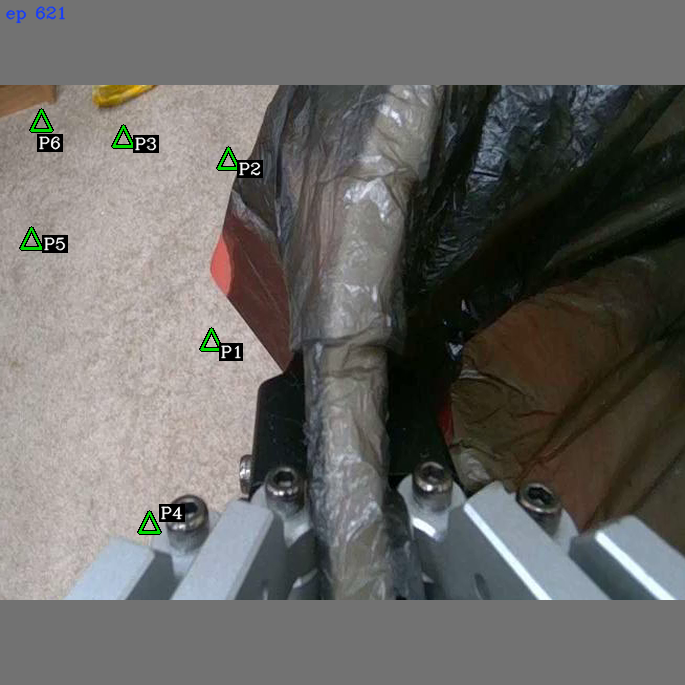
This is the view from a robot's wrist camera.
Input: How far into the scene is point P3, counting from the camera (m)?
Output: 0.788 m
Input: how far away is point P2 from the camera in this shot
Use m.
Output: 0.749 m
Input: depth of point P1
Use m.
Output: 0.592 m
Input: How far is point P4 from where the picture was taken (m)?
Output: 0.491 m
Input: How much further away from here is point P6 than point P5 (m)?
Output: 0.136 m
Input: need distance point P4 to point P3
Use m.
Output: 0.509 m
